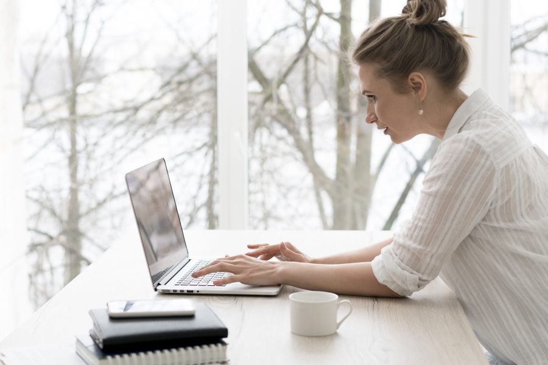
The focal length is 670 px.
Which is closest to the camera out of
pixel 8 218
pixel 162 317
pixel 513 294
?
pixel 162 317

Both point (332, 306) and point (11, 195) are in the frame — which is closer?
point (332, 306)

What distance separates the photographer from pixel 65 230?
309cm

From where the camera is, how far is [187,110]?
2961 millimetres

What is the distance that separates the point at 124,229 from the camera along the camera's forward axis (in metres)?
3.08

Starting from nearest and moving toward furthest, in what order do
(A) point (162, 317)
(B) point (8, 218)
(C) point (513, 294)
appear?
1. (A) point (162, 317)
2. (C) point (513, 294)
3. (B) point (8, 218)

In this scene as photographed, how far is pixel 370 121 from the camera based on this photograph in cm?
158

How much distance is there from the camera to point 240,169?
2955mm

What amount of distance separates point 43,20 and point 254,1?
93cm

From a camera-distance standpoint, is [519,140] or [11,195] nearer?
[519,140]

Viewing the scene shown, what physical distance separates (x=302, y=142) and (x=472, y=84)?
765mm

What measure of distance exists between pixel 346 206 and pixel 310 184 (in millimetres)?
187

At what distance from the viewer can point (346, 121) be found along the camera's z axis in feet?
9.51

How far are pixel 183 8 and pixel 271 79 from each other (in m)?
0.49

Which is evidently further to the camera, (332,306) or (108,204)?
(108,204)

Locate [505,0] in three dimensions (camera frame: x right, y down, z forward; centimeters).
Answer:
(96, -76, 279)

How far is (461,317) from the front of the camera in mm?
1259

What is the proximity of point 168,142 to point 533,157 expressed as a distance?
73.9 inches

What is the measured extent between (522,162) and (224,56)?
1.76 m

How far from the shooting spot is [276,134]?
2.95 meters

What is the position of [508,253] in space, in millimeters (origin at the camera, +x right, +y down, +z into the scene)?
(474, 143, 1350)

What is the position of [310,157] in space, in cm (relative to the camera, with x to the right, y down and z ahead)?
(16, -11, 295)

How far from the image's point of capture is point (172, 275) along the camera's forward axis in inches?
59.7
